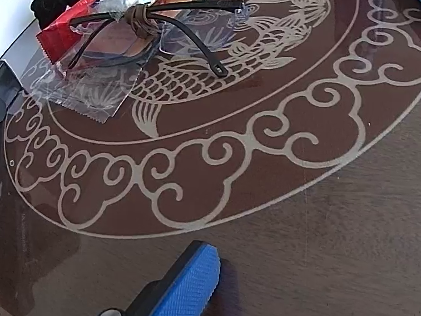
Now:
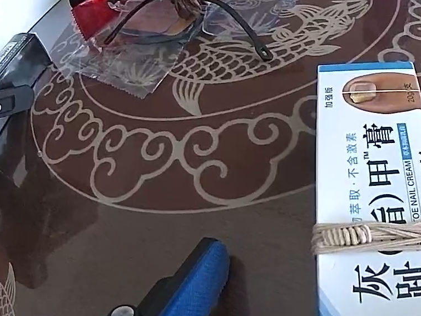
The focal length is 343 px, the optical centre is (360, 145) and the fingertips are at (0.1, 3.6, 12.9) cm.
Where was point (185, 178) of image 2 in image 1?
[144, 202]
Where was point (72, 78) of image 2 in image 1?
[41, 104]
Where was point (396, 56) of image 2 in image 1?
[352, 64]
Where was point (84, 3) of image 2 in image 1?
[49, 27]
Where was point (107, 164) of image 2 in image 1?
[72, 190]
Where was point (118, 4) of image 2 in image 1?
[79, 27]
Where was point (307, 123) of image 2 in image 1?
[261, 140]
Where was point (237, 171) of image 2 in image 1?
[192, 193]
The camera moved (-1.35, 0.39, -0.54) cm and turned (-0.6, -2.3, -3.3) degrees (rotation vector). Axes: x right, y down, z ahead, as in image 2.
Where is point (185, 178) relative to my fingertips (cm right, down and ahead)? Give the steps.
In image 1: (144, 202)
Lens distortion: too large to triangulate
Depth by eye ≈ 13.5 cm
Right of the camera ≈ -7.6 cm
Down from the camera ≈ 1.4 cm
From the fingertips = (right, down, depth) - fingertips = (-7.6, 1.4, 13.5) - (0.1, 3.6, 12.9) = (-7.7, -2.2, 0.6) cm
Between the fingers? no
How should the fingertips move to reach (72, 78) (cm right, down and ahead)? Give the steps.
In image 1: (41, 104)
Lens distortion: too large to triangulate
Depth by eye ≈ 17.9 cm
Right of the camera ≈ -20.8 cm
Down from the camera ≈ -4.9 cm
From the fingertips = (right, down, depth) - fingertips = (-20.8, -4.9, 17.9) - (0.1, 3.6, 12.9) = (-20.9, -8.5, 5.0) cm
Between the fingers? no
